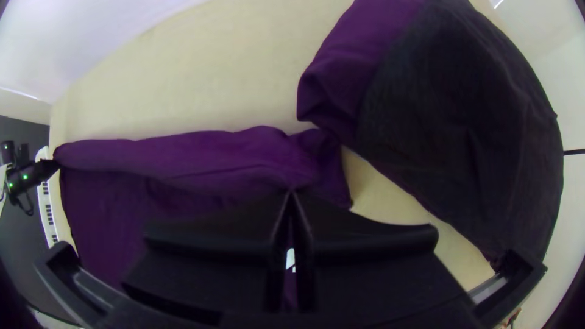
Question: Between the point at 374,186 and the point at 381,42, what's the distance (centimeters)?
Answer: 13.4 cm

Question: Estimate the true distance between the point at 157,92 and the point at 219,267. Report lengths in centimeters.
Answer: 27.9 cm

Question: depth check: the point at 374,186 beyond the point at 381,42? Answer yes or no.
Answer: yes

